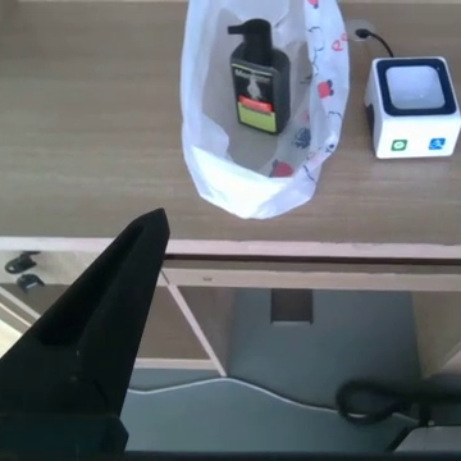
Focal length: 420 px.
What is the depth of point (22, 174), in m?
0.49
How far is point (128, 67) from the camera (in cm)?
59.9
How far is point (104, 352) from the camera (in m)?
0.09
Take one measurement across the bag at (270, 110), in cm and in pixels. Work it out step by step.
Real span: about 17.2 cm
Edges: (181, 110), (345, 110)
Span in pixels = 345 - 181 = 164 px
